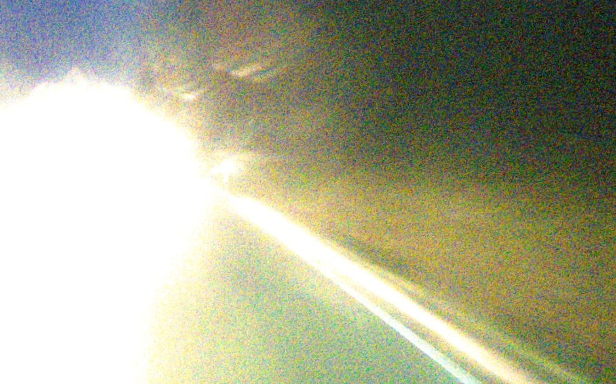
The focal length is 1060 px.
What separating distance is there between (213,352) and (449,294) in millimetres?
3737

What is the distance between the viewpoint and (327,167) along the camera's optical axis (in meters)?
34.1

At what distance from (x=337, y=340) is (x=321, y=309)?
1.60 metres

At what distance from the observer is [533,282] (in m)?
11.9

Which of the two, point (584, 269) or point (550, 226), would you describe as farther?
point (550, 226)

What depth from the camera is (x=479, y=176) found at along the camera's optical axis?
782 inches

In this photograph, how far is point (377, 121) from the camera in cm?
3565

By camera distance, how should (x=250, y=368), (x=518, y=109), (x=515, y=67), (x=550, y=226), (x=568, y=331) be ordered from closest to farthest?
1. (x=250, y=368)
2. (x=568, y=331)
3. (x=550, y=226)
4. (x=515, y=67)
5. (x=518, y=109)

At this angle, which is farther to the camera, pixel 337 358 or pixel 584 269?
pixel 584 269

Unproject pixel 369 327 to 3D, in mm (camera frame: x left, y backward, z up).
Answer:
(-539, -9512, -1139)

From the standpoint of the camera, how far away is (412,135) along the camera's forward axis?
30.4 meters

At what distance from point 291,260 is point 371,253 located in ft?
4.48

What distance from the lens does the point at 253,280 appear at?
42.4 feet

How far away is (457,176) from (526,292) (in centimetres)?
940

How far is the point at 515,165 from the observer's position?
19.5 meters

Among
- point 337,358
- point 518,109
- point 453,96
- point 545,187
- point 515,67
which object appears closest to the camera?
point 337,358

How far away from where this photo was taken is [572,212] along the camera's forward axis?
14141 mm

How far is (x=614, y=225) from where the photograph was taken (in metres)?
12.9

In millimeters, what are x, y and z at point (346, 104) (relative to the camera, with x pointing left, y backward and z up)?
(-1482, -41171, 3224)

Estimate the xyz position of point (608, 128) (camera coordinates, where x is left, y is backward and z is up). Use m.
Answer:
(-4.83, -17.67, 0.99)

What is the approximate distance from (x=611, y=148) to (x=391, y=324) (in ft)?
26.8

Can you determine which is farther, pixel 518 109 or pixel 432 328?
pixel 518 109

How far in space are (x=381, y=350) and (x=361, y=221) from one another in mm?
13083
